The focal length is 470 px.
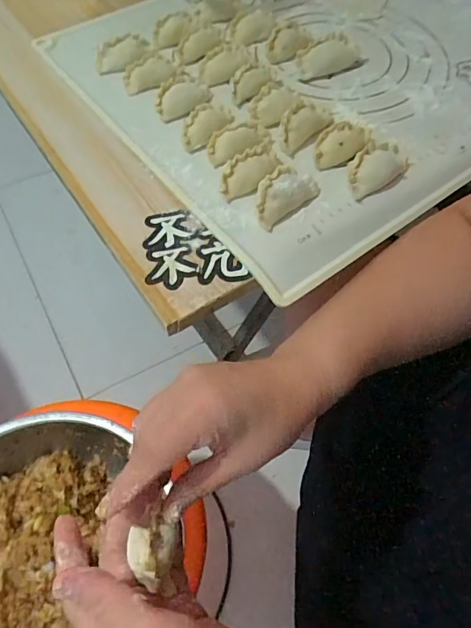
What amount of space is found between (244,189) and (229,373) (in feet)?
0.537

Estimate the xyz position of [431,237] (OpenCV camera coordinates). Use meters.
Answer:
(0.150, -0.058, 0.356)

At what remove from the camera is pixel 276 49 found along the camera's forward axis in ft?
1.501

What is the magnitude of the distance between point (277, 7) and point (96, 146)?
0.939ft

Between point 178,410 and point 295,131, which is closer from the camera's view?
point 178,410

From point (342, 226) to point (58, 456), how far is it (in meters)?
0.339

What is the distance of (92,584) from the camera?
0.226 metres

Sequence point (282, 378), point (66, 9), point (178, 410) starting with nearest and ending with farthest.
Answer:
1. point (178, 410)
2. point (282, 378)
3. point (66, 9)

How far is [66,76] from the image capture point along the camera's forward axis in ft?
1.480

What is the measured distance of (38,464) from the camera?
0.448m

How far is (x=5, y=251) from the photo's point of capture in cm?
104.9

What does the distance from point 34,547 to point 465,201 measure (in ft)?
1.504

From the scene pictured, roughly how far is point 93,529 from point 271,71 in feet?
1.501

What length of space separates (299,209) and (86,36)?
1.034 ft

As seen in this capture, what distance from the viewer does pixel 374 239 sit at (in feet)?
1.184

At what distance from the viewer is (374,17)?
1.696ft

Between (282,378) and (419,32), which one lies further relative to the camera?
(419,32)

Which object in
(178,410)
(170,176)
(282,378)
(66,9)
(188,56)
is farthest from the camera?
(66,9)

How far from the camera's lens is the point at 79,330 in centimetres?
87.1

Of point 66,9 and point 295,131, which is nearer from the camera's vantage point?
point 295,131

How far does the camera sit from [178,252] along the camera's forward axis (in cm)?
34.4

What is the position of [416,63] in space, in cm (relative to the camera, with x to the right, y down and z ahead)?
(18.1, -25.0, 46.7)

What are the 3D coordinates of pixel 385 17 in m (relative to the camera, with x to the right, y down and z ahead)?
(0.166, -0.329, 0.517)
